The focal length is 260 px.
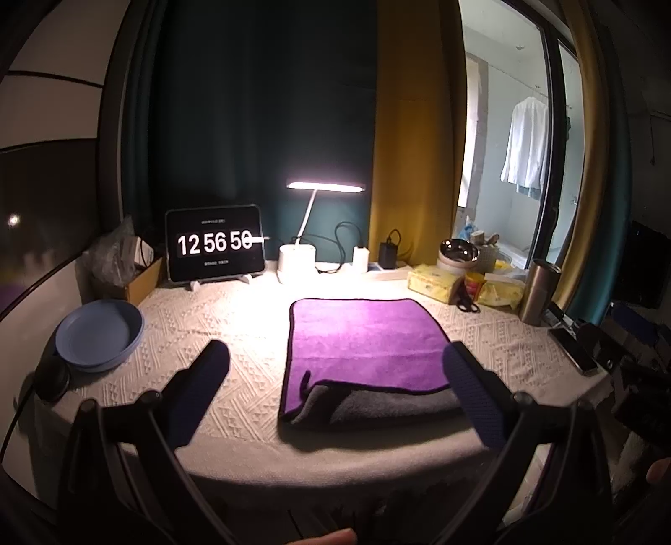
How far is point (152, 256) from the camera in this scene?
49.7cm

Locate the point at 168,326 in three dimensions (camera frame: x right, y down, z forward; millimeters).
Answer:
(-308, 103, 402)

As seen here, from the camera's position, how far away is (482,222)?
2.29 meters

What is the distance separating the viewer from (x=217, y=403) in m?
0.28

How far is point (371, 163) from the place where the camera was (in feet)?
2.05

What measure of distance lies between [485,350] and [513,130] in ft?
6.69

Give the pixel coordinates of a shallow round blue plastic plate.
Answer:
[100, 336]

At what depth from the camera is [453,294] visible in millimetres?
586

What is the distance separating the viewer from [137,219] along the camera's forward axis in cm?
52.1

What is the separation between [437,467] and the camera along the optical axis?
0.711ft

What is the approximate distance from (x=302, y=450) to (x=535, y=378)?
412mm

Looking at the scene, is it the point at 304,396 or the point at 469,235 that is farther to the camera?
the point at 469,235

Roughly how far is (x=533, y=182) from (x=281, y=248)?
1898mm

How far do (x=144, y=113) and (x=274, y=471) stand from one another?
761 millimetres

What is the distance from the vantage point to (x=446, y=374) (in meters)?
0.10

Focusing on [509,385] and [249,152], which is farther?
[249,152]

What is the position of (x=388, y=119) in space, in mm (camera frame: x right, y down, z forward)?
(143, -395, 576)

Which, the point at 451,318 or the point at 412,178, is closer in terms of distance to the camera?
the point at 451,318
